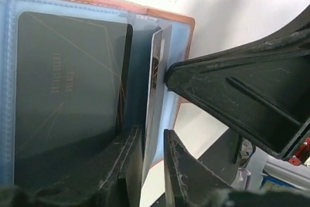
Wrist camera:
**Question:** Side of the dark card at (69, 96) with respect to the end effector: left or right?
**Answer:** The dark card at (69, 96)? left.

